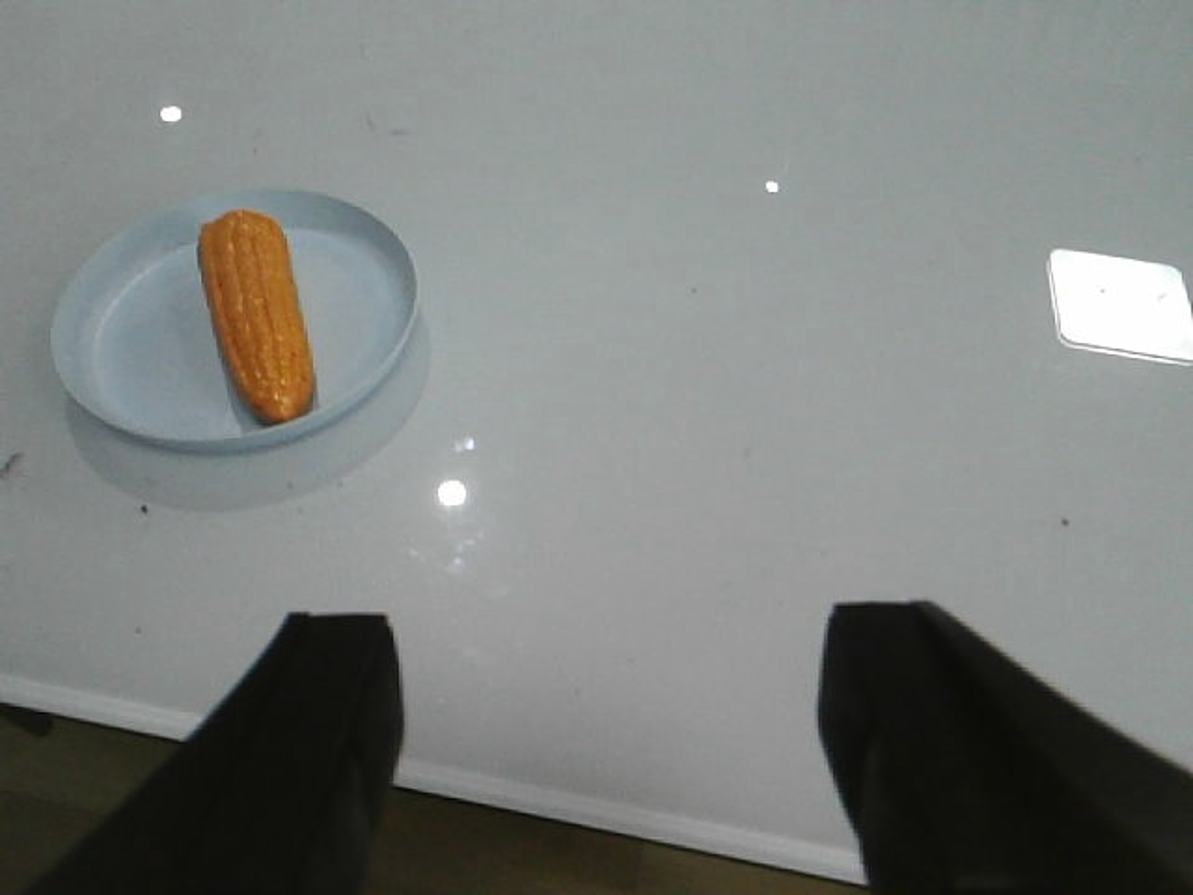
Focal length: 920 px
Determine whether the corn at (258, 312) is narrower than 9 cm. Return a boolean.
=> True
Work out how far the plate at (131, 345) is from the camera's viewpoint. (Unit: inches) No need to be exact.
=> 19 in
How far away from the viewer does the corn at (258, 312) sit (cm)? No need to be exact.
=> 46 cm
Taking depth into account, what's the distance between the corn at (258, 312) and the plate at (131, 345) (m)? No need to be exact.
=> 0.09 m
